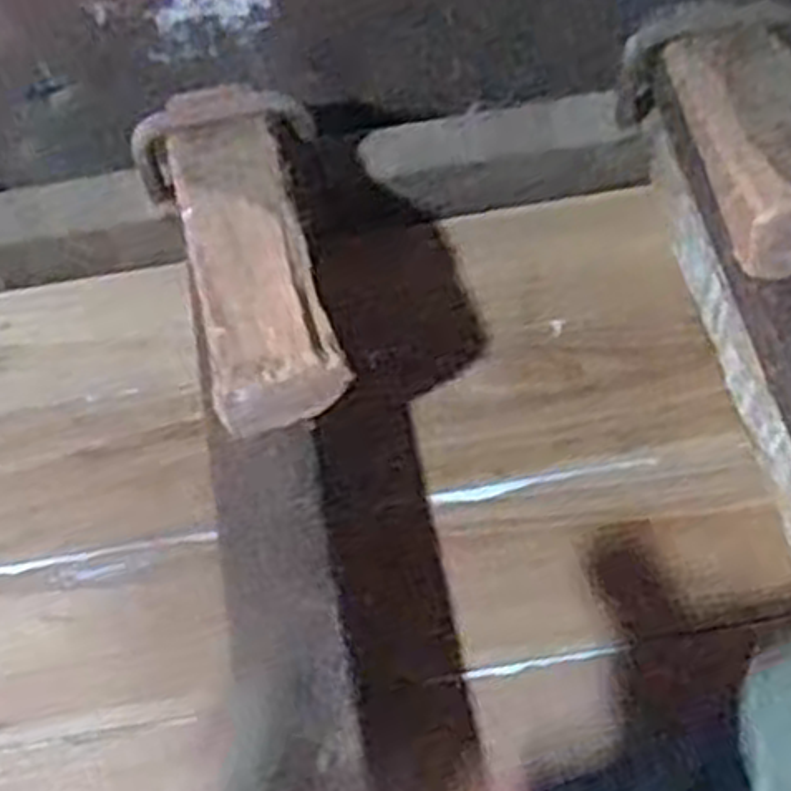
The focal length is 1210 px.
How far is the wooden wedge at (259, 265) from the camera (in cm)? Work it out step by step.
Opposite edges: (187, 95), (292, 427)
True span ≈ 19.1 cm
Apparent span = √((292 − 187)² + (427 − 95)²) = 348 px
Distance from the camera = focal length × true span ÷ apparent span = 1210 × 19.1 ÷ 348 = 66.4 cm
